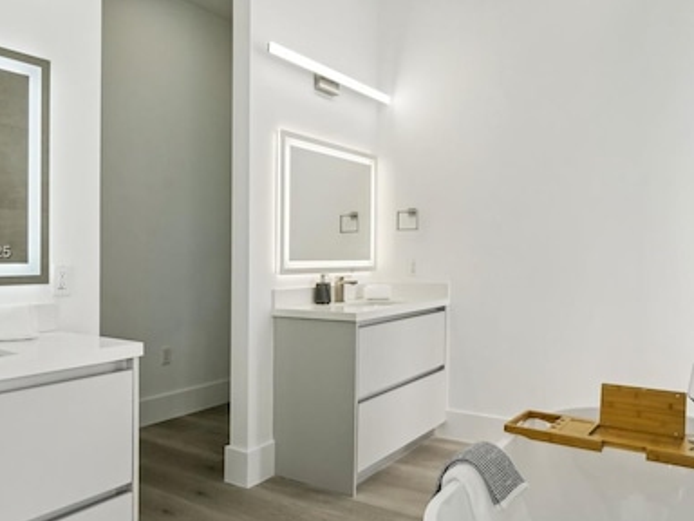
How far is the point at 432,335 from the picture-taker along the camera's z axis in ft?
11.7

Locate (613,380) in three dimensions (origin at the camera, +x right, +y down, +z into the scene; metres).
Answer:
(1.49, 0.67, 3.17)

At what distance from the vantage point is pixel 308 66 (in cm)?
327

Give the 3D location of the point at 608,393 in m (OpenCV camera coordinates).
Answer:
(1.02, 0.51, 2.21)

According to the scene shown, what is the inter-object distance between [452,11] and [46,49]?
2.57 metres

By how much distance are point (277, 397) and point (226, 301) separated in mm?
1669

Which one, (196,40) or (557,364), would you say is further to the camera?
(196,40)

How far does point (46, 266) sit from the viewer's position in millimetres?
2081

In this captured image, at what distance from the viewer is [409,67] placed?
3897 millimetres

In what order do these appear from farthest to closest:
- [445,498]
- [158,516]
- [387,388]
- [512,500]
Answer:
[387,388] > [158,516] > [512,500] > [445,498]

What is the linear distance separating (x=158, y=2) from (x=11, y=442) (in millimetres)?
3438

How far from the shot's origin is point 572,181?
10.9ft

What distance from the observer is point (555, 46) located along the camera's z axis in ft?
11.0

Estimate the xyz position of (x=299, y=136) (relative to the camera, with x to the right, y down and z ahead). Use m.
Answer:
(-0.28, -0.72, 3.32)

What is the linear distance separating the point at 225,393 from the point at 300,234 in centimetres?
182

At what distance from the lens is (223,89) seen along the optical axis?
452 cm

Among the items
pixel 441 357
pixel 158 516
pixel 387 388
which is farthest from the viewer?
pixel 441 357

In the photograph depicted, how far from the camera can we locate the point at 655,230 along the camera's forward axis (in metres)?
3.06

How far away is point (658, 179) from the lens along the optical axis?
305 centimetres

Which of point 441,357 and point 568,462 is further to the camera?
point 441,357

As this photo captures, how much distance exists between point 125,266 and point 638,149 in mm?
3212

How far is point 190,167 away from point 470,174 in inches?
81.1

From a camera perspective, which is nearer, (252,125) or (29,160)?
(29,160)
